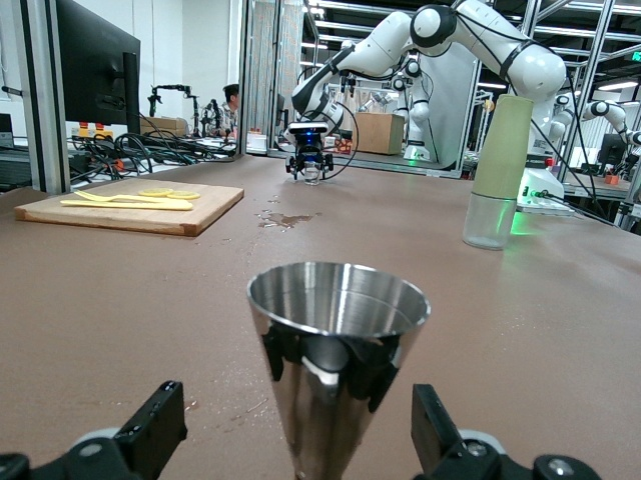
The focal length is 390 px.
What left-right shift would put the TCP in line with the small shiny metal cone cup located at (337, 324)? The left/right gap between the gripper fingers and the small shiny metal cone cup located at (337, 324) measures 14 mm to the right.
